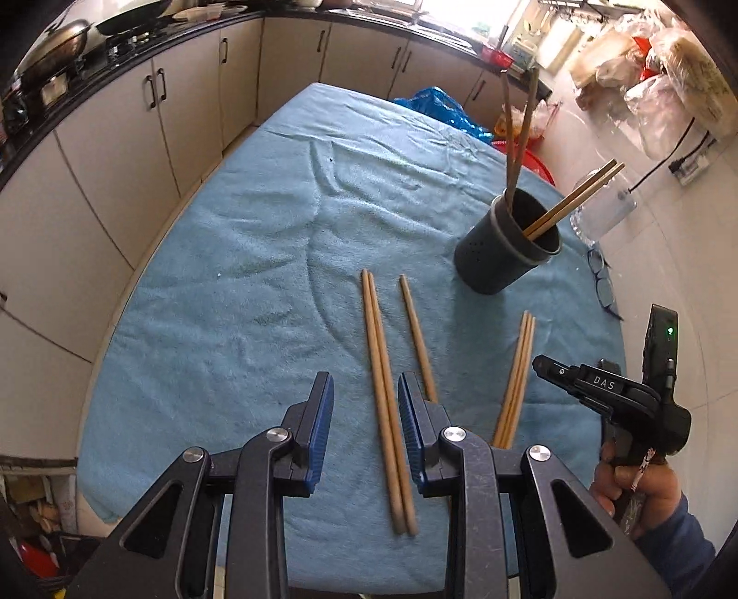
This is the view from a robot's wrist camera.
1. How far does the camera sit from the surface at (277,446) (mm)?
73 millimeters
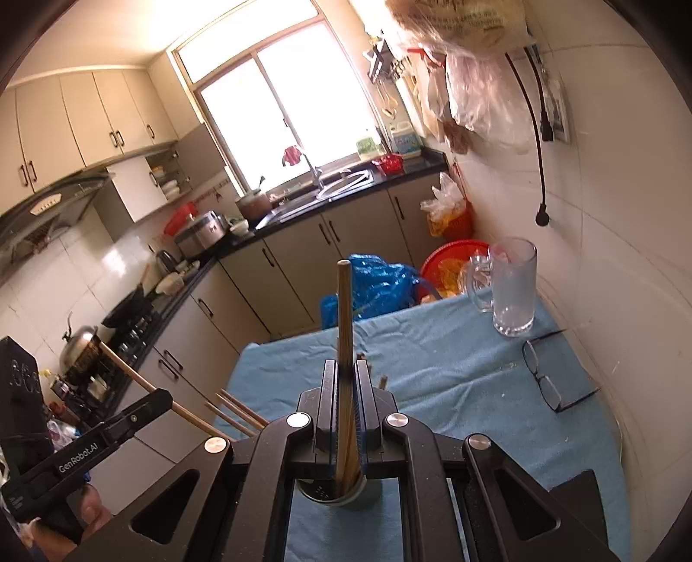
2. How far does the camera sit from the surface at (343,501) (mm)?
224 millimeters
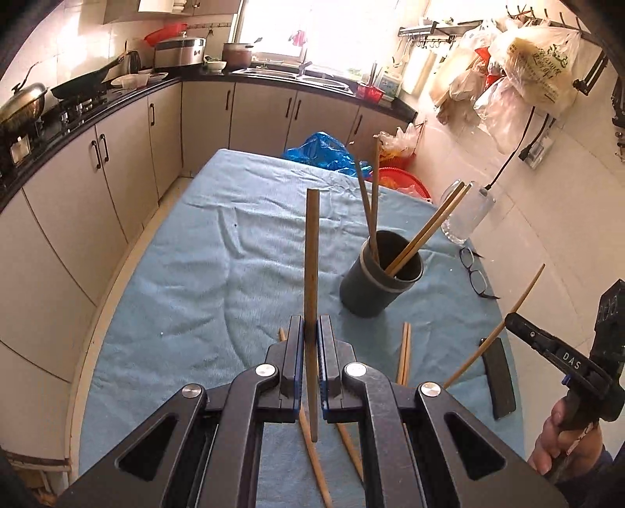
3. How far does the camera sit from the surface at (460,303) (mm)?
400 millimeters
